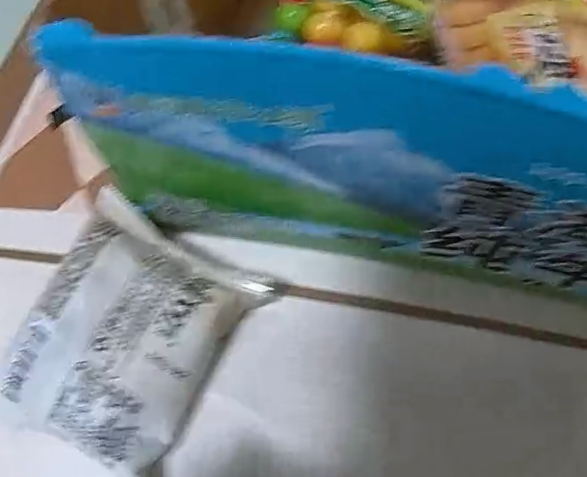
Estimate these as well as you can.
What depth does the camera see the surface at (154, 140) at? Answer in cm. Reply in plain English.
Relative to the camera, the surface at (154, 140) sits at a depth of 14.1 cm.

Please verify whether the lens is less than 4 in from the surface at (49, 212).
No

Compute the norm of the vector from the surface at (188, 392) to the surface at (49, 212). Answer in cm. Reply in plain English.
Measured point to point, the surface at (188, 392) and the surface at (49, 212) are 10.7 cm apart.

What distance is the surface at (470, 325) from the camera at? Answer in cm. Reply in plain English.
From the viewpoint of this photo, the surface at (470, 325) is 18.7 cm away.

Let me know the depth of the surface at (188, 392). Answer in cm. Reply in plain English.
From the lens, the surface at (188, 392) is about 17.4 cm away.

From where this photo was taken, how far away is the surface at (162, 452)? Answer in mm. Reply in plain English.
The surface at (162, 452) lies at roughly 169 mm from the camera.

